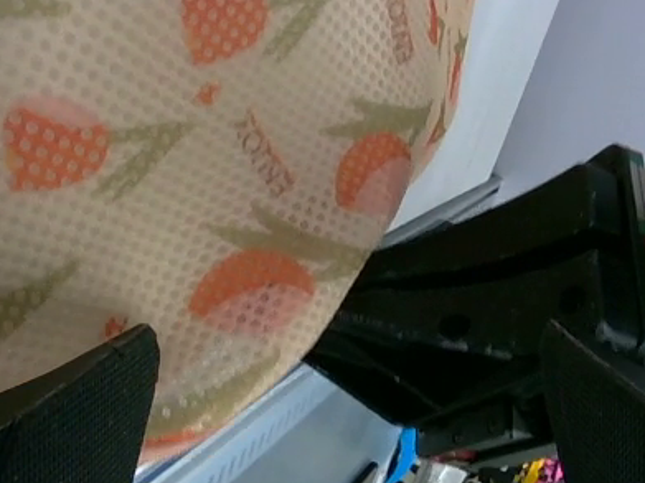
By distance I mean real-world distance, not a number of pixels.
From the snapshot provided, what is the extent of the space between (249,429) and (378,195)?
0.855 ft

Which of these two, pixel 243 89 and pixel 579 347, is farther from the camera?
pixel 243 89

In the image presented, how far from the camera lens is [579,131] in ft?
2.459

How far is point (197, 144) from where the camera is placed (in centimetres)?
14.7

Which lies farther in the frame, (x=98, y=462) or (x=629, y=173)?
(x=629, y=173)

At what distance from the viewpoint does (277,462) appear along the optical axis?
491mm

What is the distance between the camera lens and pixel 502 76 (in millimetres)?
606

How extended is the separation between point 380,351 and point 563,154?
2.105 ft

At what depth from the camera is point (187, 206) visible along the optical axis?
150 millimetres

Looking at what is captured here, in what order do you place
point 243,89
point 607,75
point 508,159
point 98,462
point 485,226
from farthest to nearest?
point 508,159
point 607,75
point 485,226
point 243,89
point 98,462

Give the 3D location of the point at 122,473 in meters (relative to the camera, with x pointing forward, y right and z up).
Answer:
(0.127, -0.039, -0.045)

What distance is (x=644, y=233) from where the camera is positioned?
16.2 centimetres

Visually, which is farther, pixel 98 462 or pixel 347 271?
pixel 347 271

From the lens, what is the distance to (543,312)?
0.159 meters

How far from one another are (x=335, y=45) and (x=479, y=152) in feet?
1.718

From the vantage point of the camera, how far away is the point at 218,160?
15.2cm

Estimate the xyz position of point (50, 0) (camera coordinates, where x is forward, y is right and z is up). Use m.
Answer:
(0.114, -0.047, 0.042)

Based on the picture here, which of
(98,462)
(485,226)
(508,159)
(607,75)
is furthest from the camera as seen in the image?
(508,159)

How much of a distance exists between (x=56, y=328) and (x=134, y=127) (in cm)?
4.5

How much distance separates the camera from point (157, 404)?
0.153 m

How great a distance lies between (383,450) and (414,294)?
2.473 feet

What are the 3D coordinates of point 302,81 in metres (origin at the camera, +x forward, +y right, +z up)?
(0.161, -0.005, 0.040)

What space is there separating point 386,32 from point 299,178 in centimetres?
4.6
